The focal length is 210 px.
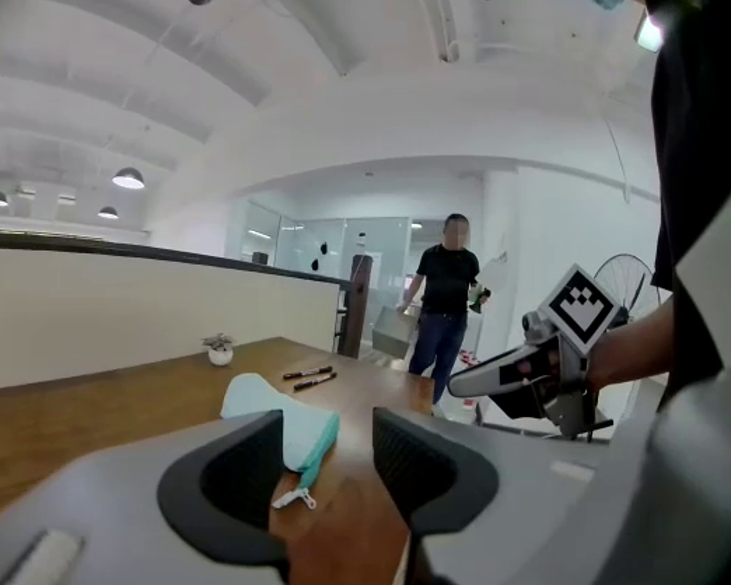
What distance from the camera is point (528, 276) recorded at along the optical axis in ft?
4.572

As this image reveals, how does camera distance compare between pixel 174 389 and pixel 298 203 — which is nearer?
pixel 174 389

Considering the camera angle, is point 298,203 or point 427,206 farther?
point 298,203

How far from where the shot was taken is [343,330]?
1705 mm

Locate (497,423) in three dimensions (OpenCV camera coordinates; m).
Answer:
(1.065, 0.991, 1.363)

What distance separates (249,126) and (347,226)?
2494 mm

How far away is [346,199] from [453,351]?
354.7 centimetres

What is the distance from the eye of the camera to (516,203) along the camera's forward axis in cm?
167.1

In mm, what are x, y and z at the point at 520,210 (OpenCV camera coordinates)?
(1311, -695, 1561)

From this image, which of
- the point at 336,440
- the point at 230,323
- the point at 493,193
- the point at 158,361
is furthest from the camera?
the point at 493,193

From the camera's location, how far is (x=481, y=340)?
2173 millimetres

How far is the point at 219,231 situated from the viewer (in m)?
2.903

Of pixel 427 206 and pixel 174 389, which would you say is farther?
pixel 427 206

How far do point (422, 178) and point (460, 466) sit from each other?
13.563 ft

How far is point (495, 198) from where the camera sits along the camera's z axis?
241.7 cm

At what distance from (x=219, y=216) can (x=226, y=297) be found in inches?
130.02

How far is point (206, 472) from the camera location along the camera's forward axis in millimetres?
42

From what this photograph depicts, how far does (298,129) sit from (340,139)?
0.687 meters

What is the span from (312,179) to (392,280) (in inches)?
87.39

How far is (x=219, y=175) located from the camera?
2702 millimetres

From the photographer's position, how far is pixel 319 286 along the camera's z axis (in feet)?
3.521

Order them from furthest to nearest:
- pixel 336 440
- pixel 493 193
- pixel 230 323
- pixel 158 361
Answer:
pixel 493 193, pixel 230 323, pixel 158 361, pixel 336 440

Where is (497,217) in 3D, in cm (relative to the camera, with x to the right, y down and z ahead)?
(155.7, -88.1, 226.1)
